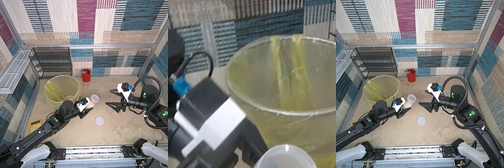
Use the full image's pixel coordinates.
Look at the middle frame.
Distance of the spot at (268, 129) from the lens, in cm?

35.4 cm

Could you estimate how far the spot at (266, 147) is from the camera, in cm?

26.8 cm

Between the spot at (332, 130) and the spot at (329, 5), what's closest to the camera?

the spot at (332, 130)

From the camera, how far is the spot at (219, 18), in cm?

75.7 cm

Looking at this photo, what's the depth of the spot at (286, 63), in cm?

54.7 cm

I'm wondering how far the spot at (268, 129) is from the spot at (331, 133). Measure in cm.

9.6 cm

Checking: how far is the spot at (331, 133) from my camera right now, in cm?

33.7 cm

